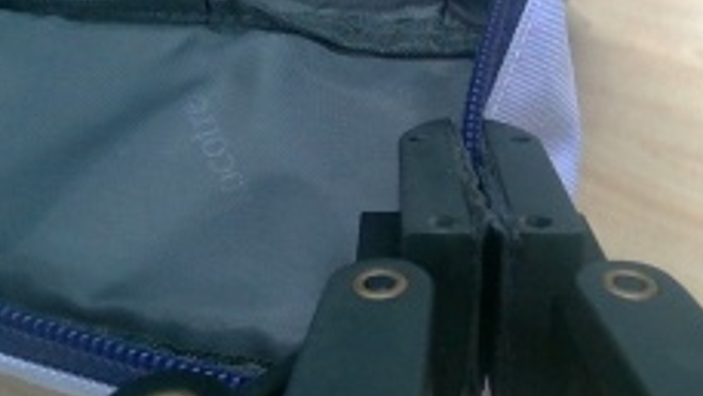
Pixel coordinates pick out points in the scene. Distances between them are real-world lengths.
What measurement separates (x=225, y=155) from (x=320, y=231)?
0.037 meters

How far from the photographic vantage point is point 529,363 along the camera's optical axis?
77 millimetres

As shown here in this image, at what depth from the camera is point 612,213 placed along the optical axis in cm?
18.8

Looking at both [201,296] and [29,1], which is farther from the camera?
[29,1]

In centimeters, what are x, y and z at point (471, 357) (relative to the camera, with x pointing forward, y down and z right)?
(7.9, 1.9, 1.4)

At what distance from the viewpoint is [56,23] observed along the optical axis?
19.7 centimetres

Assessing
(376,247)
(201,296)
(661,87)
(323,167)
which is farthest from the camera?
(661,87)

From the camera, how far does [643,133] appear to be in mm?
202

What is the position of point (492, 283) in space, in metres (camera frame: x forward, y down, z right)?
(0.079, 0.010, 0.017)

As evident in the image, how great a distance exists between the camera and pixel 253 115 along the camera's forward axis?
166 millimetres

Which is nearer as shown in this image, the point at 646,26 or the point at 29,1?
the point at 29,1

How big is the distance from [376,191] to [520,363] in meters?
0.071

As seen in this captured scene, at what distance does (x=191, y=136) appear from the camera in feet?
0.541

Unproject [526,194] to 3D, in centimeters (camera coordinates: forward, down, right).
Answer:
(8.1, 0.0, 2.2)

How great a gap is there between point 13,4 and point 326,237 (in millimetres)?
130

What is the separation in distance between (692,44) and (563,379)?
0.614 feet

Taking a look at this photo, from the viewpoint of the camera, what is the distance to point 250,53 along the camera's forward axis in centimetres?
17.8

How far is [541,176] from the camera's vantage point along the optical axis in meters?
0.085

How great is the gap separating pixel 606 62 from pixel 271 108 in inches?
4.86

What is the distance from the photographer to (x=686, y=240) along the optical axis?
178mm

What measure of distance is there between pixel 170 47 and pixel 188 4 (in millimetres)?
14

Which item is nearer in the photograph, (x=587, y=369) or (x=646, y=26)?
(x=587, y=369)

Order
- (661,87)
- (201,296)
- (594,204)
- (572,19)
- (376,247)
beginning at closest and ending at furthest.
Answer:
1. (376,247)
2. (201,296)
3. (594,204)
4. (661,87)
5. (572,19)
